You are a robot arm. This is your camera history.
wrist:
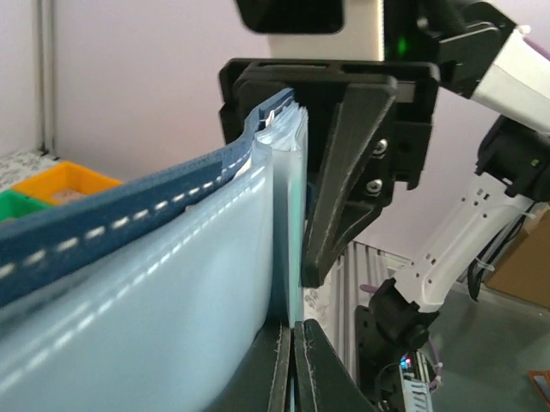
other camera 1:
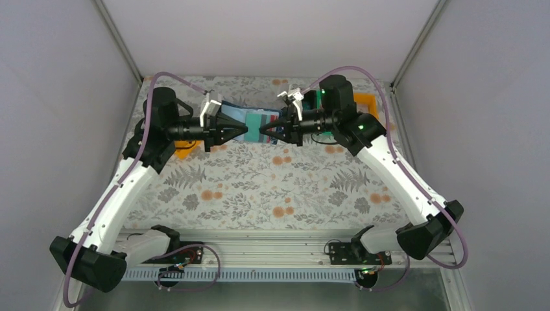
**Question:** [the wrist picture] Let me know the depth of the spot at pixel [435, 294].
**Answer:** approx. 48.2 cm

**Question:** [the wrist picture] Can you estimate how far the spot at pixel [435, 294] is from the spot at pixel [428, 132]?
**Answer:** approx. 37.5 cm

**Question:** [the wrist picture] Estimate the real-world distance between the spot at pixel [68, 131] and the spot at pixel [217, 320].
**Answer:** approx. 90.6 cm

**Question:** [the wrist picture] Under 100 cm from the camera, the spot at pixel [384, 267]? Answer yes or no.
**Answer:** yes

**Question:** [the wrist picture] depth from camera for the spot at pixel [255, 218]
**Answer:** approx. 8.3 cm

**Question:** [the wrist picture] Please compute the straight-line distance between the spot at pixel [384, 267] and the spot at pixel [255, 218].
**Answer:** approx. 78.4 cm

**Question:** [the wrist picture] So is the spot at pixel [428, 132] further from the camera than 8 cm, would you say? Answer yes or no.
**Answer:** yes

